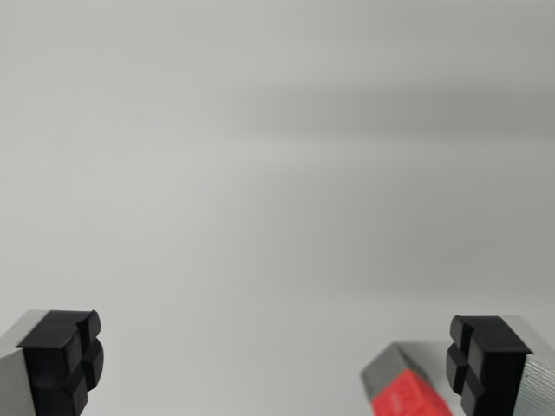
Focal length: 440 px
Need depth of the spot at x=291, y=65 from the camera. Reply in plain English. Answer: 43.9cm.
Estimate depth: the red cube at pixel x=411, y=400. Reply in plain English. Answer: 40.2cm, roughly.
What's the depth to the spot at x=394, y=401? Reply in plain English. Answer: Looks like 42.0cm.
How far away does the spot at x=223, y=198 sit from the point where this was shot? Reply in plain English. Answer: About 46.4cm from the camera.
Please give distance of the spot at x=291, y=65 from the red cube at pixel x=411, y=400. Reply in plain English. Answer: It comes to 33.8cm.
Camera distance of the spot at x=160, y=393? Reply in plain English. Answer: Depth: 50.6cm.
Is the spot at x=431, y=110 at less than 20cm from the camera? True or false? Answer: false
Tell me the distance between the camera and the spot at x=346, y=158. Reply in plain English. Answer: 45.7cm, roughly.
